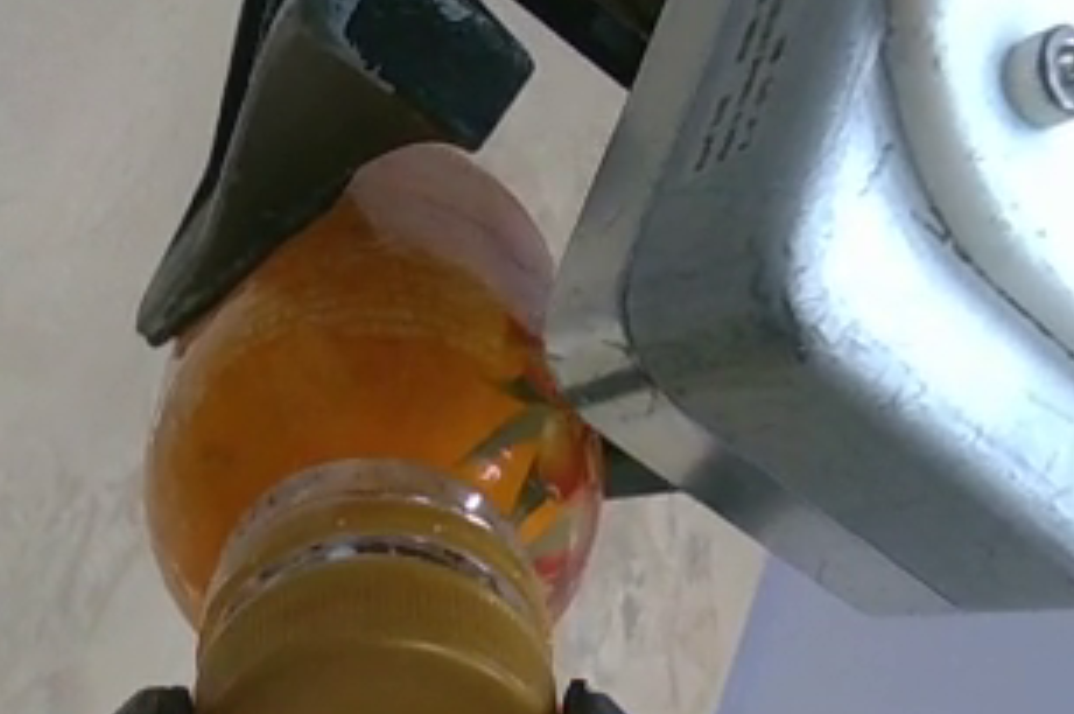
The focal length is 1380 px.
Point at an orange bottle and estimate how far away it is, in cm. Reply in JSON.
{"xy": [372, 463], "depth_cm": 16.2}
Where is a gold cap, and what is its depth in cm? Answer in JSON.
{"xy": [372, 694], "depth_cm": 13.6}
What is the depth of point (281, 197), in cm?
18.1
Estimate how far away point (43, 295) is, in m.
0.442
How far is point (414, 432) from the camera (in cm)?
16.5
